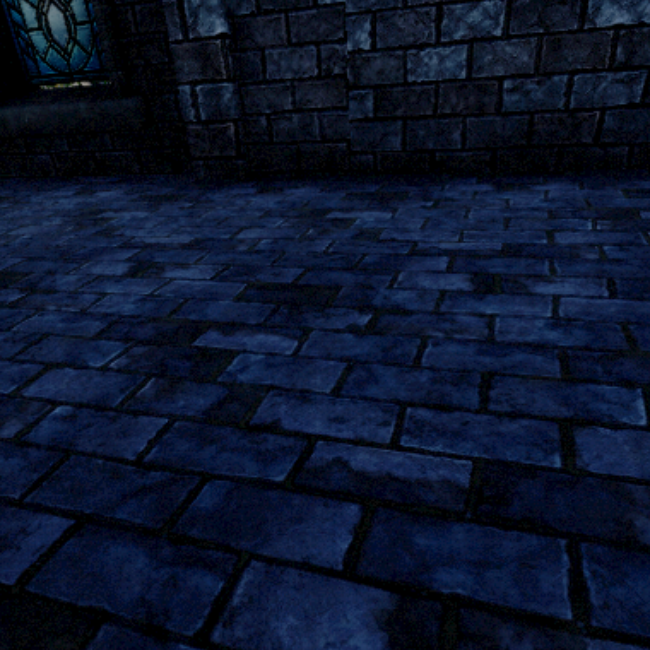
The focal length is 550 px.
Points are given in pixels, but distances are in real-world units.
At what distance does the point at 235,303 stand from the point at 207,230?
1.08 meters

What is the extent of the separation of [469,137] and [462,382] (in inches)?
104

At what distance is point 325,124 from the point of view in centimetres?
392

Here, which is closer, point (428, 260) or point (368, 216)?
point (428, 260)

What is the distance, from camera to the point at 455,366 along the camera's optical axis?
1541mm

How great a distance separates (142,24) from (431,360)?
12.5 ft

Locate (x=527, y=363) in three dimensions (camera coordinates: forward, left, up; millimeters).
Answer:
(1532, -557, -115)

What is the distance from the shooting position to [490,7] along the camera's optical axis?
340 centimetres

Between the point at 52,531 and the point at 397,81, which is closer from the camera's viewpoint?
the point at 52,531

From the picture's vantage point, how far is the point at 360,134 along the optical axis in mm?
3882

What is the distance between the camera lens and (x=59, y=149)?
15.9 ft

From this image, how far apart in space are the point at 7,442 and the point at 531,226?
2.30 m

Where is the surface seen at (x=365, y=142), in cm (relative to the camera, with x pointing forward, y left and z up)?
(390, -26, 119)

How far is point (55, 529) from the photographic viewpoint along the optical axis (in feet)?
3.45

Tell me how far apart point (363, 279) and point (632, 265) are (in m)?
0.99

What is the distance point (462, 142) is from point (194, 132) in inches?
74.1

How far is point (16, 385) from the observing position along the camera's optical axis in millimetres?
1610

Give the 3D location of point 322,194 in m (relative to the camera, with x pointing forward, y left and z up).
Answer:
(3.56, 0.02, 0.79)

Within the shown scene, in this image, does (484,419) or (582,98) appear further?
(582,98)

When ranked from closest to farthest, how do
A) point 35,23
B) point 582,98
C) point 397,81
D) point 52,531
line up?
point 52,531
point 582,98
point 397,81
point 35,23

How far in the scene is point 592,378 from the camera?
4.72ft

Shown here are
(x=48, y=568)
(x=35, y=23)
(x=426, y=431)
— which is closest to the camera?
(x=48, y=568)

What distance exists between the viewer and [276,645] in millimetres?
795
